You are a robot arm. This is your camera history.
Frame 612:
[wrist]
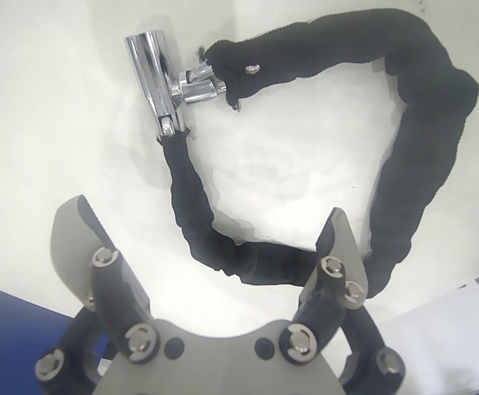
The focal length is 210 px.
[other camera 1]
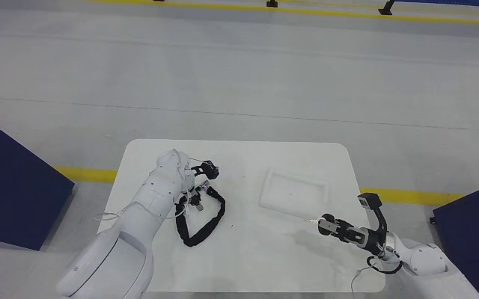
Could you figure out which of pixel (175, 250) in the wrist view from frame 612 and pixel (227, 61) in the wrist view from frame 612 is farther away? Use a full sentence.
In terms of distance to the camera, between pixel (175, 250) in the wrist view from frame 612 and pixel (227, 61) in the wrist view from frame 612 the larger belongs to pixel (175, 250) in the wrist view from frame 612.
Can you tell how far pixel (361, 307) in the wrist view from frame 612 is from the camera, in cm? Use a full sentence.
The range from the camera to pixel (361, 307) in the wrist view from frame 612 is 8 centimetres.
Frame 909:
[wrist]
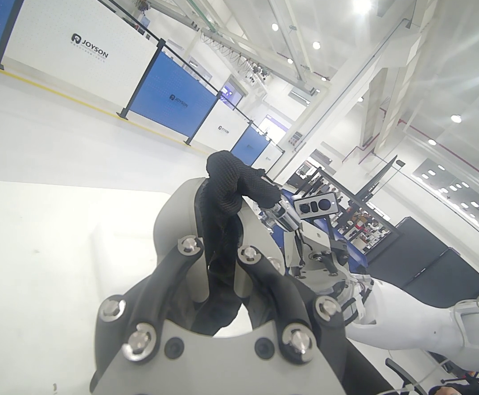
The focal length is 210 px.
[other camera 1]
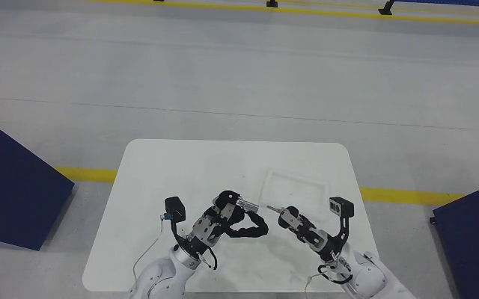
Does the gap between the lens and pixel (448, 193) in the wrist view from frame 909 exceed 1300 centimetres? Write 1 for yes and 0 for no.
0
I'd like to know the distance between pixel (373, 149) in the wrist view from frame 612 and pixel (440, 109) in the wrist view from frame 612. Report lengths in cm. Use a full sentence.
A string stretched from pixel (373, 149) in the wrist view from frame 612 to pixel (440, 109) in the wrist view from frame 612 would measure 4 centimetres.
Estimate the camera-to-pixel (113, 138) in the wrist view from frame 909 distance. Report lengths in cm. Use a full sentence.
Relative to the camera, pixel (113, 138) in the wrist view from frame 909 sits at a depth of 243 centimetres.
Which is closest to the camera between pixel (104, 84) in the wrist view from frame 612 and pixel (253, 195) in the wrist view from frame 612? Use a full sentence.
Measured from the camera, the closer of pixel (104, 84) in the wrist view from frame 612 and pixel (253, 195) in the wrist view from frame 612 is pixel (104, 84) in the wrist view from frame 612.
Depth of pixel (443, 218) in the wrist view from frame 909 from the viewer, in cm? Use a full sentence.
Pixel (443, 218) in the wrist view from frame 909 lies at roughly 514 centimetres from the camera.
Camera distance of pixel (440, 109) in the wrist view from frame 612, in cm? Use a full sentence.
Relative to the camera, pixel (440, 109) in the wrist view from frame 612 sits at a depth of 11 centimetres.
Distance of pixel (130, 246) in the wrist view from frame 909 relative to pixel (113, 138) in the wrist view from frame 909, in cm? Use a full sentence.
The straight-line distance between pixel (113, 138) in the wrist view from frame 909 and pixel (130, 246) in the wrist view from frame 909 is 248 centimetres.
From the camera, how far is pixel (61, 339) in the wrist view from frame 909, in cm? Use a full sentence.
In camera coordinates, pixel (61, 339) in the wrist view from frame 909 has a depth of 25 centimetres.
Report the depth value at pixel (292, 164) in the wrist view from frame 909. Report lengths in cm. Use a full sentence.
The z-distance from the camera to pixel (292, 164) in the wrist view from frame 909 is 468 centimetres.
